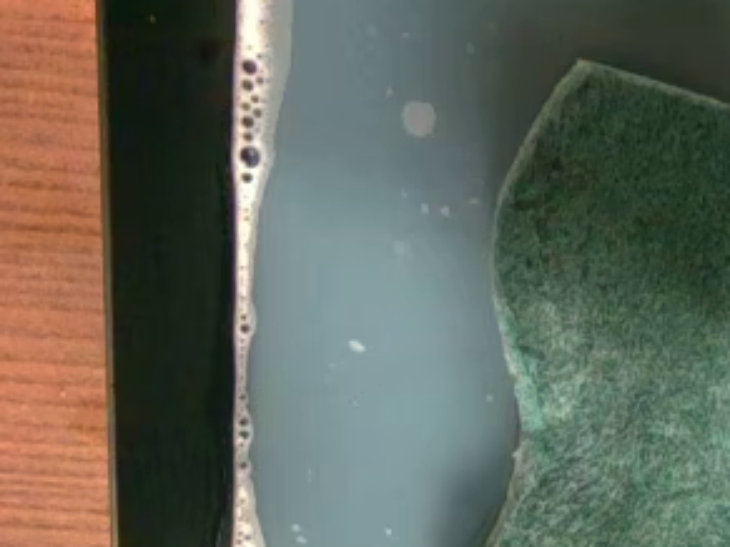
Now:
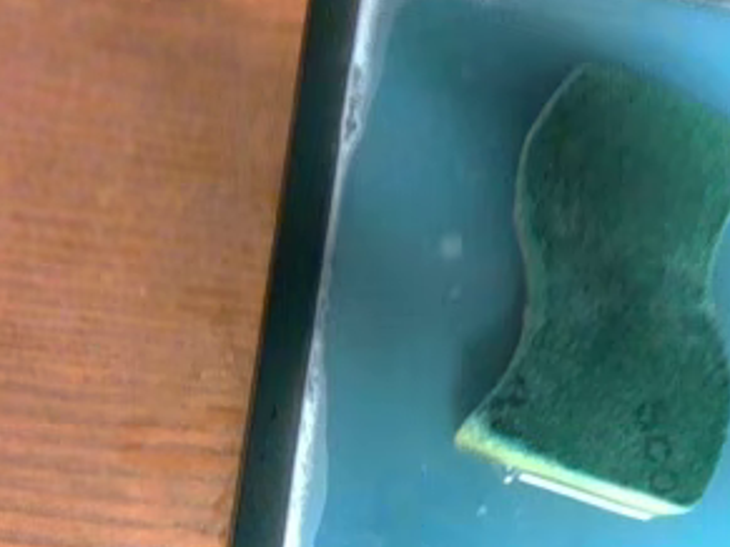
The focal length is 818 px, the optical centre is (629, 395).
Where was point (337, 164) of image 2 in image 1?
[235, 223]
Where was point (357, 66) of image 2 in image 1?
[248, 54]
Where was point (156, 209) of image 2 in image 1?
[19, 295]
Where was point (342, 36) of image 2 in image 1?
[212, 8]
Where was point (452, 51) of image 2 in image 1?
[396, 10]
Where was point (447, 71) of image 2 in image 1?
[391, 47]
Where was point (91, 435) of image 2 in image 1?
out of view
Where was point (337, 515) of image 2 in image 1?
out of view
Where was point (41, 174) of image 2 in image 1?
out of view
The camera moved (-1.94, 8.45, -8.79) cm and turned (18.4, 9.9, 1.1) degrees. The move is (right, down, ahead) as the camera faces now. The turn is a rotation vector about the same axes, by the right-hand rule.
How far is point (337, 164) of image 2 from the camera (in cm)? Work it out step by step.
In image 1: (235, 223)
Lens distortion: small
Corrected for the turn = (235, 223) rotated by (-18.4, -9.9, -1.1) degrees = (49, 495)
Shift in y = 495 − 164 = 331 px
Pixels from centre = 495 − 395 = 100 px
Depth = (focal length × move down − pixels from centre × move ahead) / shift = (818 × 8.45 − 100 × (-8.79)) / 331 = (6912.1 − (-879)) / 331 = 7791.1 / 331 = 23.5 cm
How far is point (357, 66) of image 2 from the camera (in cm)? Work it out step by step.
In image 1: (248, 54)
Lens distortion: small
Corrected for the turn = (248, 54) rotated by (-18.4, -9.9, -1.1) degrees = (94, 325)
Shift in x = 94 − 357 = -263 px
Pixels from centre = 94 − 629 = -535 px
Depth = (focal length × move right − pixels from centre × move ahead) / shift = (818 × (-1.94) − (-535) × (-8.79)) / (-263) = (-1586.92 − 4702.65) / (-263) = -6289.57 / (-263) = 23.9 cm
